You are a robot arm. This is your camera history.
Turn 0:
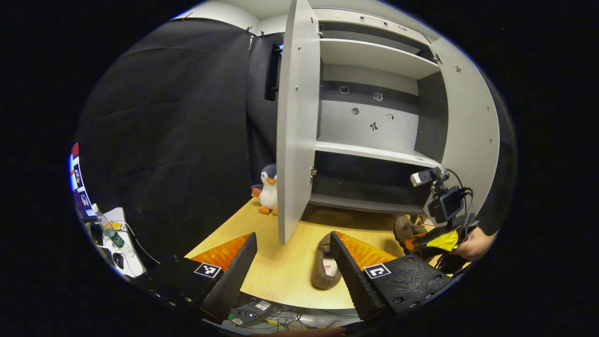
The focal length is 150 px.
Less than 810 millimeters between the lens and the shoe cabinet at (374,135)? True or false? True
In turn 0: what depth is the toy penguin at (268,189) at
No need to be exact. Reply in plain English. The distance between the camera and the toy penguin at (268,189) comes out to 554 millimeters.
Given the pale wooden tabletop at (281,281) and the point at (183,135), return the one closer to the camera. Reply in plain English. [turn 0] Between the point at (183,135) and the pale wooden tabletop at (281,281), the nearer to the camera turns out to be the pale wooden tabletop at (281,281).
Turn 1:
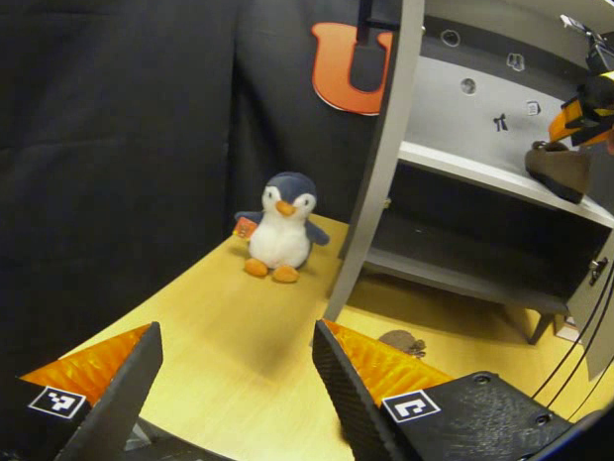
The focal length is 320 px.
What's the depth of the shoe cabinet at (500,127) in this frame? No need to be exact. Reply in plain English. The distance from the camera to the shoe cabinet at (500,127) is 568 millimeters.
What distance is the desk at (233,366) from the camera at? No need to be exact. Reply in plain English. Measured from the camera, the desk at (233,366) is 377 millimeters away.
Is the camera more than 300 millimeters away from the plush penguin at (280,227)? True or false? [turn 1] True
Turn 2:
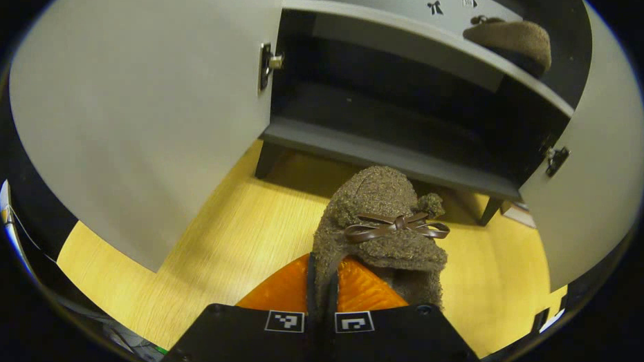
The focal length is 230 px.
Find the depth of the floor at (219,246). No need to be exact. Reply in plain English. The distance between the lens and the floor at (219,246) is 308 millimeters.
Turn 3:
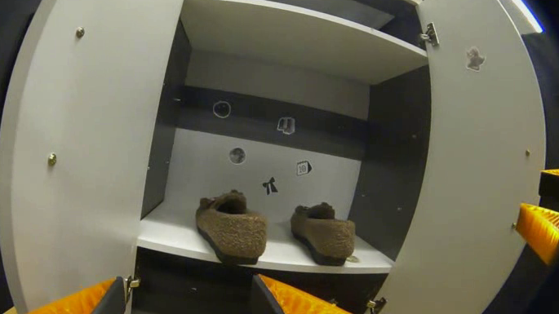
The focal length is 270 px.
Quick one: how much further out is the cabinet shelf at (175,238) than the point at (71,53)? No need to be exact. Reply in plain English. The distance from the camera to the cabinet shelf at (175,238) minus the distance to the point at (71,53) comes out to 263 millimeters.
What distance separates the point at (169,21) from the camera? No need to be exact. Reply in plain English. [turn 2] The image puts the point at (169,21) at a depth of 79 millimeters.
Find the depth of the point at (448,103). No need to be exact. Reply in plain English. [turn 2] The camera is separated from the point at (448,103) by 478 millimeters.
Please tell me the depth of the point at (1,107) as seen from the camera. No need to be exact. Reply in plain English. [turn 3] The point at (1,107) sits 304 millimeters from the camera.
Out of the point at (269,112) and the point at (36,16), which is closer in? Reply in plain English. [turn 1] Comparing the point at (269,112) with the point at (36,16), the nearer to the camera is the point at (36,16).
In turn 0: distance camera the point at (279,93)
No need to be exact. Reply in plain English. The estimated depth of the point at (279,93) from the camera is 181 millimeters.
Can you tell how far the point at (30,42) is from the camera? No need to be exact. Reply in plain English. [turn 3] The distance between the lens and the point at (30,42) is 69 millimeters.
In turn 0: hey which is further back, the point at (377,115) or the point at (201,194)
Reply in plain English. Checking the point at (377,115) against the point at (201,194), the farther from the camera turns out to be the point at (201,194).
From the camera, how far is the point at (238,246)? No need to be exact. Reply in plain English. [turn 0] The distance between the lens and the point at (238,246) is 108 millimeters.
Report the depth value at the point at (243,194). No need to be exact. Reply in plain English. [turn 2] The point at (243,194) is at a depth of 391 millimeters.
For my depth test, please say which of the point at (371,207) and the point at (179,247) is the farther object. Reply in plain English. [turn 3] Between the point at (371,207) and the point at (179,247), the greater distance from the camera belongs to the point at (371,207).
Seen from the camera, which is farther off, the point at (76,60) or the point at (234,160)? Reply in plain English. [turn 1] Of the point at (76,60) and the point at (234,160), the one with the larger depth is the point at (234,160).
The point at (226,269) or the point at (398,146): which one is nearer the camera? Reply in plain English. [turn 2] Between the point at (226,269) and the point at (398,146), the one that comes first in depth is the point at (226,269).
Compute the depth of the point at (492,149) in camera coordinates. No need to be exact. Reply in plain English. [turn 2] The camera depth at the point at (492,149) is 459 millimeters.
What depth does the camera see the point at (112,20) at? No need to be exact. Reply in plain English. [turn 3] The depth of the point at (112,20) is 136 millimeters.
